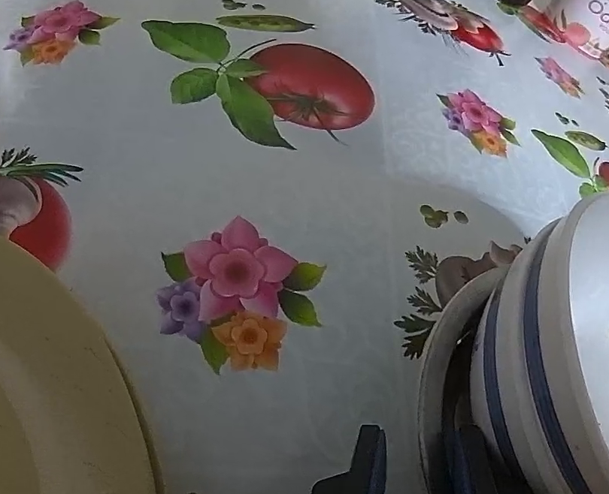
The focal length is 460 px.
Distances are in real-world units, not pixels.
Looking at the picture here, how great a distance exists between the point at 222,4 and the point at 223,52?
0.050 m

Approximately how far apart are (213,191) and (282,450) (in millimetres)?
98

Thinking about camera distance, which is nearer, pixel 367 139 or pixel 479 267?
pixel 479 267

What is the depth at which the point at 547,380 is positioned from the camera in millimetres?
77

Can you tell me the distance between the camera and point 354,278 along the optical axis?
175 millimetres

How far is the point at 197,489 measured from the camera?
122 millimetres

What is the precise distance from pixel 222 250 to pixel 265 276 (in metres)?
0.019

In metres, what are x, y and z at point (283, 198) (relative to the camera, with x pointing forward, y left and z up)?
(0.184, 0.009, 0.019)

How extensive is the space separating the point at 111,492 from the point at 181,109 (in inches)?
6.05

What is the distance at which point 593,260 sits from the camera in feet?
0.375

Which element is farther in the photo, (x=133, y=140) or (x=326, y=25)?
(x=326, y=25)

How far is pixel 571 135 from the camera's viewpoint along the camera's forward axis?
29.4 centimetres

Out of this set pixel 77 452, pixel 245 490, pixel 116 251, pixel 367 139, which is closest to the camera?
pixel 77 452

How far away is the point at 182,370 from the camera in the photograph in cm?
13.9

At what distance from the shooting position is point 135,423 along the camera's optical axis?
0.099 metres

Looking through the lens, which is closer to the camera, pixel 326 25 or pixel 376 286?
pixel 376 286

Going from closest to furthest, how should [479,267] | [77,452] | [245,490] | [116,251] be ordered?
[77,452]
[245,490]
[116,251]
[479,267]

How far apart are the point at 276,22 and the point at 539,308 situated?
22.7 cm

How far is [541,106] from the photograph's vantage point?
29.9 cm

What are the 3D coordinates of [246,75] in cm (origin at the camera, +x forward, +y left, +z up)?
(21.6, 3.2, 8.4)

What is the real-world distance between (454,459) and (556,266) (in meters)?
0.053

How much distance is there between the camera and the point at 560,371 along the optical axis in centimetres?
7.4

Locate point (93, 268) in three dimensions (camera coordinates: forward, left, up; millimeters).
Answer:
(148, 73, -5)
